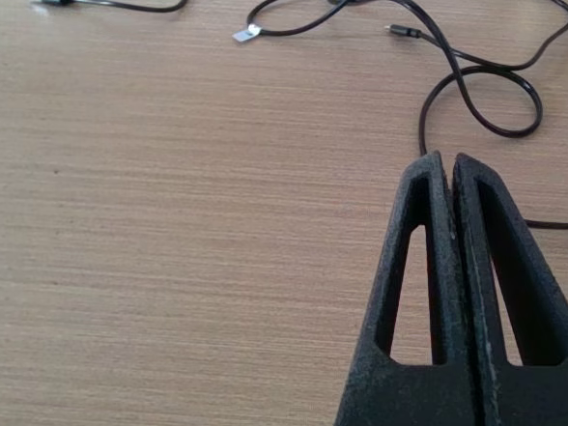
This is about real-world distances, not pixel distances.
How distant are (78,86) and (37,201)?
0.093 metres

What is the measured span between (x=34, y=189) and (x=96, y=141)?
42 mm

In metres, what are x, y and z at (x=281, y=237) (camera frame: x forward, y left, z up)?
(0.310, 0.000, -0.012)

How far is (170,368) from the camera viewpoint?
27.1cm

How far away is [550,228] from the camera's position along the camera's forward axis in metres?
0.297

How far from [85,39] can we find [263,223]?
0.206 m

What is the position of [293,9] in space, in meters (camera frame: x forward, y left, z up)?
(0.443, -0.007, 0.144)

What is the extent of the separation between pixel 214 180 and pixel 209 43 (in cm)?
12.5

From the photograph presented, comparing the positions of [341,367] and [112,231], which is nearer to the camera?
[341,367]

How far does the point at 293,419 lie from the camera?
24.9 centimetres

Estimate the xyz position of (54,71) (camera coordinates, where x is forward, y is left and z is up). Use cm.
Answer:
(41.6, 14.0, 8.9)

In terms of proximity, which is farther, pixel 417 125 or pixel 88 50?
pixel 88 50

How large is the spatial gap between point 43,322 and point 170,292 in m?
0.053

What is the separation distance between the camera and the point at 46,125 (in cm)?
38.2

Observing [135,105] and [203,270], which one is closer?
[203,270]

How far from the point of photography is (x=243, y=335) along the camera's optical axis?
276 mm

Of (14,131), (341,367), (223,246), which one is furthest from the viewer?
(14,131)

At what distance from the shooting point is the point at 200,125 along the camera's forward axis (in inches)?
14.57

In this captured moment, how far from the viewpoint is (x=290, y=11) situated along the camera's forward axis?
0.443 m

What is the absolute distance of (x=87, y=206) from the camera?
33.7 centimetres

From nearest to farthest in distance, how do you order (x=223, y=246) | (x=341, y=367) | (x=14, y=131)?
(x=341, y=367)
(x=223, y=246)
(x=14, y=131)

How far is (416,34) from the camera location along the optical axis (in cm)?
40.6
